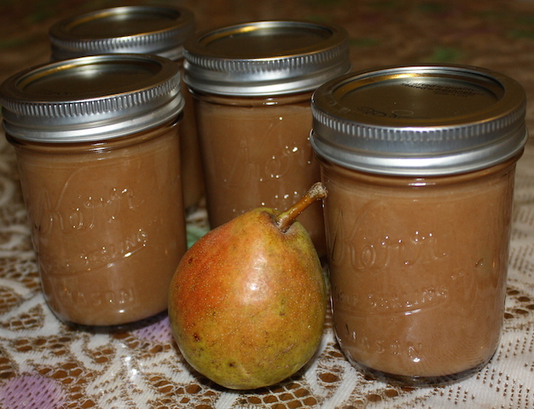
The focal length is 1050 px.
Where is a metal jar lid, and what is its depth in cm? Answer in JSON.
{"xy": [420, 119], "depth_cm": 34.2}
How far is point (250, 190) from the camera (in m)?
0.45
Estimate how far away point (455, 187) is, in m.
0.34
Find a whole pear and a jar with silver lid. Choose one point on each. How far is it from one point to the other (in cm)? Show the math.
Whole pear: pixel (251, 299), depth ≈ 35.7 cm
Jar with silver lid: pixel (419, 216), depth ≈ 34.8 cm
Offset across the image ≈ 6.2 cm
Depth offset = 35.7 - 34.8 = 0.9 cm
Distance = √(offset across the image² + depth offset²) = √(6.2² + 0.9²) = 6.3 cm
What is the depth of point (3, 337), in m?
0.42
